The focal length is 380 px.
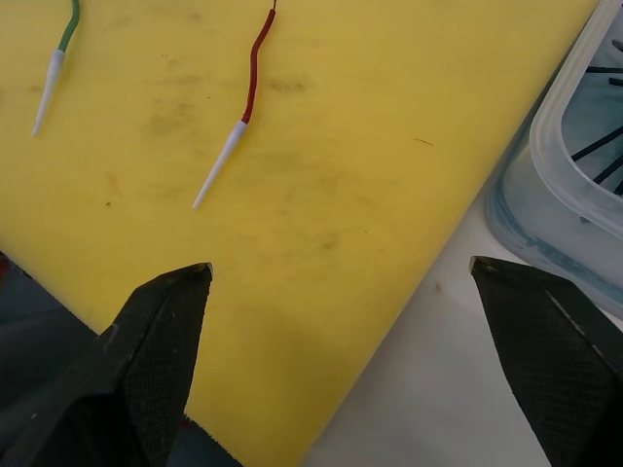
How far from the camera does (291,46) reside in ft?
0.591

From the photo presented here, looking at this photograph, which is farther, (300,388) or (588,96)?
(588,96)

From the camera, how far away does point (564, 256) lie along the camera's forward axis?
158mm

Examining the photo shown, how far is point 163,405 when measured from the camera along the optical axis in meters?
0.069

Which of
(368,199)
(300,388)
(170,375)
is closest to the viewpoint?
(170,375)

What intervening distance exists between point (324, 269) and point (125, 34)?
0.151 m

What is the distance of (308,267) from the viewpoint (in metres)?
0.141

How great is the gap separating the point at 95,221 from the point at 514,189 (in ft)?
0.558

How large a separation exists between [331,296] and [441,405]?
57mm

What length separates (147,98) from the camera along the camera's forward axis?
0.168 metres

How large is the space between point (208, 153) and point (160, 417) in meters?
0.113

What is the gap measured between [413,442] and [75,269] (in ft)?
0.454

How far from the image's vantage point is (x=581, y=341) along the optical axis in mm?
63

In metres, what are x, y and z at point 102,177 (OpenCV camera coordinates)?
(-0.085, -0.023, 0.154)

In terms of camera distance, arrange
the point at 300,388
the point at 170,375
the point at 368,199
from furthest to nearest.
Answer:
1. the point at 368,199
2. the point at 300,388
3. the point at 170,375

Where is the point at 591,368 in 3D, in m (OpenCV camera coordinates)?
(0.046, 0.022, 0.061)

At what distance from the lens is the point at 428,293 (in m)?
0.151

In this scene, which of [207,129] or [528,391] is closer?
[528,391]

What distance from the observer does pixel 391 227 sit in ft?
0.483

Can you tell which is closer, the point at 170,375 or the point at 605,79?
the point at 170,375

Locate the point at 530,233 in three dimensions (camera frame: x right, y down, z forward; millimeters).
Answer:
(94, 0, 162)

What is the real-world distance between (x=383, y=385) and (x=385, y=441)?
1.9 cm

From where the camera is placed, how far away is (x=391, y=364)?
142 mm
